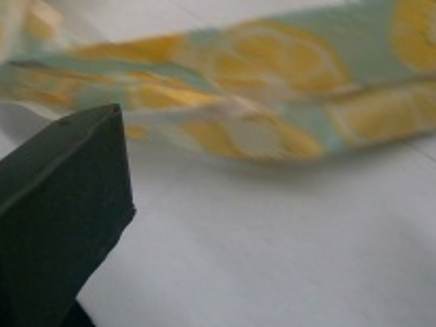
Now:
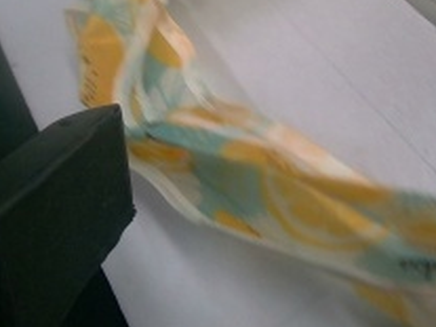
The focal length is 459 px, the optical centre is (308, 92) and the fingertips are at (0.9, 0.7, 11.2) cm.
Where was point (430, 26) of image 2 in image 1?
out of view
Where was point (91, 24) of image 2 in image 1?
out of view
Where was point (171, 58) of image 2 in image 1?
[45, 30]
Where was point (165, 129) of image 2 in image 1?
[33, 64]
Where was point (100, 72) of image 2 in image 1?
out of view
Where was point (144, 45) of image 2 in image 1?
[19, 24]
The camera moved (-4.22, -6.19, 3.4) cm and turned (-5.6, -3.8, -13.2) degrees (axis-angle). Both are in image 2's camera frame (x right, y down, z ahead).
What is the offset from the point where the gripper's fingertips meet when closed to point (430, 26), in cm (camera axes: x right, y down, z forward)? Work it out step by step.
Match in image 1: out of view, so can't triangulate
Estimated depth ≈ 19.0 cm
Right of the camera = (x − centre x) × depth / focal length = (430 − 308) × 19.0 / 459 = 5.1 cm
Down from the camera = (y − centre y) × depth / focal length = (26 − 92) × 19.0 / 459 = -2.7 cm
Offset = (right, down, depth) − fingertips = (5.1, -2.7, 19.0) − (0.9, 0.7, 11.2) = (4.2, -3.4, 7.8) cm
Between the fingers? no
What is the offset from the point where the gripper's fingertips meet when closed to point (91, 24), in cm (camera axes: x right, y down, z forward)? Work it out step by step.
Match in image 1: out of view, so can't triangulate
Estimated depth ≈ 16.5 cm
Right of the camera = (x − centre x) × depth / focal length = (91 − 308) × 16.5 / 459 = -7.8 cm
Down from the camera = (y − centre y) × depth / focal length = (24 − 92) × 16.5 / 459 = -2.4 cm
Offset = (right, down, depth) − fingertips = (-7.8, -2.4, 16.5) − (0.9, 0.7, 11.2) = (-8.7, -3.1, 5.3) cm
Between the fingers? no
